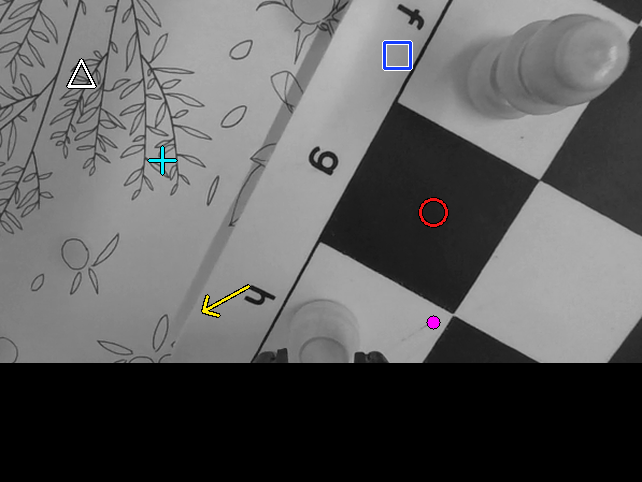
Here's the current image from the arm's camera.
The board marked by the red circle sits 10.9 centimeters from the camera.
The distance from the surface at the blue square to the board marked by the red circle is 3.7 centimeters.
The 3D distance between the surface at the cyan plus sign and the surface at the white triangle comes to 2.9 centimeters.
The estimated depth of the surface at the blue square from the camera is 10.5 centimeters.
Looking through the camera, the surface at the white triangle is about 11.5 centimeters away.
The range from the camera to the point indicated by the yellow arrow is 11.7 centimeters.
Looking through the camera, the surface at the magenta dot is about 11.2 centimeters away.
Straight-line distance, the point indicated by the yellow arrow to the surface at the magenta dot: 5.8 centimeters.
